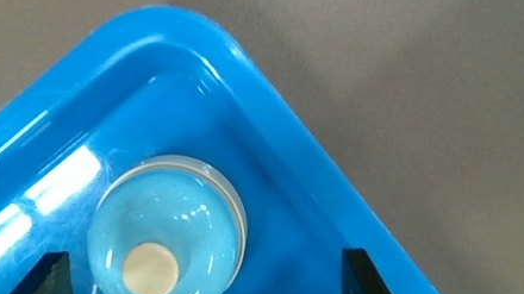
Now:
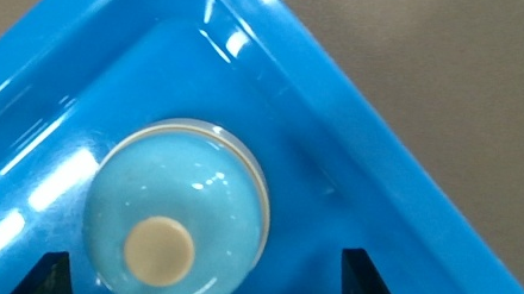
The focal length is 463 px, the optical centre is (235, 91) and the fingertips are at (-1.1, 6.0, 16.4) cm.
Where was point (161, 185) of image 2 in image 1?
[154, 216]
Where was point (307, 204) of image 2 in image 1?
[279, 229]
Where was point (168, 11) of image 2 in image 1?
[164, 66]
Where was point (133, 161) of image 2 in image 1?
[132, 194]
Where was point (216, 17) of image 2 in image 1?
[203, 74]
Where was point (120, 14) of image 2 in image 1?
[124, 72]
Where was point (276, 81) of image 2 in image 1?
[250, 130]
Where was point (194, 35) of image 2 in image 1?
[186, 84]
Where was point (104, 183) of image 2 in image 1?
[106, 212]
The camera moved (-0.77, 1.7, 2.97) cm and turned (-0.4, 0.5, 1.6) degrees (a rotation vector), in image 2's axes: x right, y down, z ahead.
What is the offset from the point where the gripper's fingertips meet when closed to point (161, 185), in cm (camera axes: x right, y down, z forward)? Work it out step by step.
Same point in image 1: (154, 216)
Lens distortion: small
Without the rotation = (154, 216) rotated by (0.4, -0.5, -1.6) degrees = (153, 215)
Disparity in y = 215 - 185 = 30 px
Pixels from centre = 215 - 91 = 124 px
Depth = (focal length · move down - pixels from centre · move ahead) / disparity = (463 · 1.7 - 124 · 2.97) / 30 = (787.1 - 368.28) / 30 = 418.82 / 30 = 14.0 cm
Right of the camera = (x - centre x) · depth / focal length = (161 - 235) · 14.0 / 463 = -2.2 cm
Down from the camera = (y - centre y) · depth / focal length = (185 - 91) · 14.0 / 463 = 2.8 cm
From the fingertips = (right, down, depth) - fingertips = (-2.2, 2.8, 14.0) - (-1.1, 6.0, 16.4) = (-1.1, -3.2, -2.4) cm
If I closed now, would that point be between the fingertips? no
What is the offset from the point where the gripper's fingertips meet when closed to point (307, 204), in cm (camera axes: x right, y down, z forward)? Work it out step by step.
Same point in image 1: (279, 229)
Lens distortion: small
Without the rotation = (279, 229) rotated by (0.4, -0.5, -1.6) degrees = (279, 224)
Disparity in x = 279 - 307 = -28 px
Pixels from centre = 279 - 235 = 44 px
Depth = (focal length · move right - pixels from centre · move ahead) / disparity = (463 · (-0.77) - 44 · 2.97) / (-28) = (-356.51 - 130.68) / (-28) = -487.19 / (-28) = 17.4 cm
Right of the camera = (x - centre x) · depth / focal length = (307 - 235) · 17.4 / 463 = 2.7 cm
Down from the camera = (y - centre y) · depth / focal length = (204 - 91) · 17.4 / 463 = 4.2 cm
From the fingertips = (right, down, depth) - fingertips = (2.7, 4.2, 17.4) - (-1.1, 6.0, 16.4) = (3.8, -1.8, 1.0) cm
If I closed now, would that point be between the fingertips? maybe
